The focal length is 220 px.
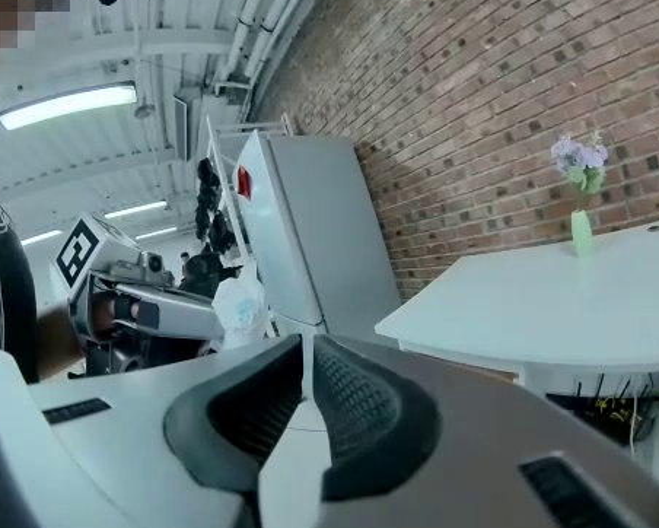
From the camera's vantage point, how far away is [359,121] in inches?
44.06

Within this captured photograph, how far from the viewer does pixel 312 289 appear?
96.5 centimetres

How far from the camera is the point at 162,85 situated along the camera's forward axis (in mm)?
1357

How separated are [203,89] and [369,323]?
8.311ft

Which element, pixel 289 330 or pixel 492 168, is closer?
pixel 492 168

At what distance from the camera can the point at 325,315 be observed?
99.4 cm

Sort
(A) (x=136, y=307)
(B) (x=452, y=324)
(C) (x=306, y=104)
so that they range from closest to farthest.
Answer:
1. (A) (x=136, y=307)
2. (B) (x=452, y=324)
3. (C) (x=306, y=104)

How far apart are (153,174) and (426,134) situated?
3885 millimetres

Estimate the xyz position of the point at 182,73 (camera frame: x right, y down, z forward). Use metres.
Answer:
(-1.405, -1.797, 1.350)

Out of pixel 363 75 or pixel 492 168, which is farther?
pixel 363 75

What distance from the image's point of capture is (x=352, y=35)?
86.9 cm

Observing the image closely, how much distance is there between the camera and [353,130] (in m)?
1.174

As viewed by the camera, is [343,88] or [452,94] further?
[343,88]

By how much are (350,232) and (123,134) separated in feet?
9.730

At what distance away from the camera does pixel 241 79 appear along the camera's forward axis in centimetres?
147.0

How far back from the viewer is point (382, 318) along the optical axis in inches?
47.69

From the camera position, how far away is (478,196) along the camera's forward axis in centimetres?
82.2

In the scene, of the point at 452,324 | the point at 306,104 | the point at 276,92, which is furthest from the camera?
the point at 276,92

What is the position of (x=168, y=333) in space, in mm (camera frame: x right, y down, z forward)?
(-126, 61, 151)

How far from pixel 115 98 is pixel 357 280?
7.423ft

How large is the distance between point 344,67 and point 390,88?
38.0 centimetres

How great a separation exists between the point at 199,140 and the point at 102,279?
289.2 centimetres

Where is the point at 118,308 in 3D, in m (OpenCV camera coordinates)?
(-0.176, 0.047, 0.142)
